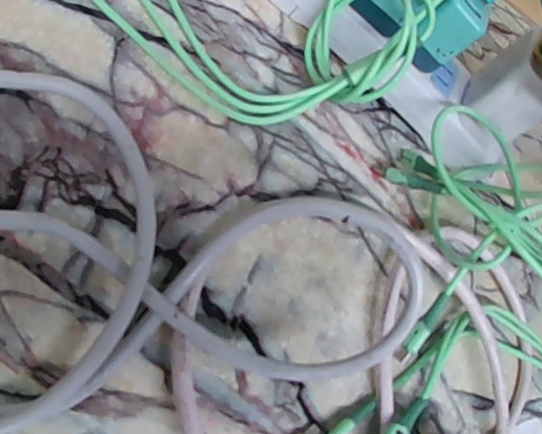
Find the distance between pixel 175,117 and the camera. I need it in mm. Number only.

244

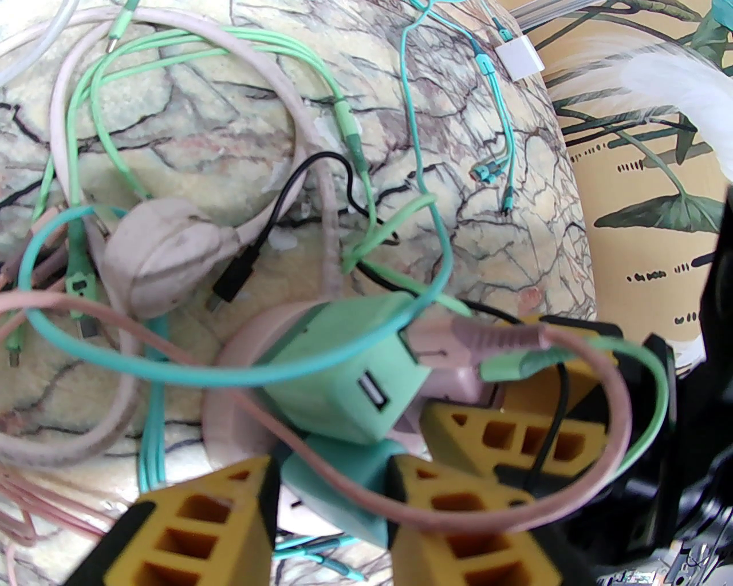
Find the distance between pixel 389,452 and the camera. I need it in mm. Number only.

90

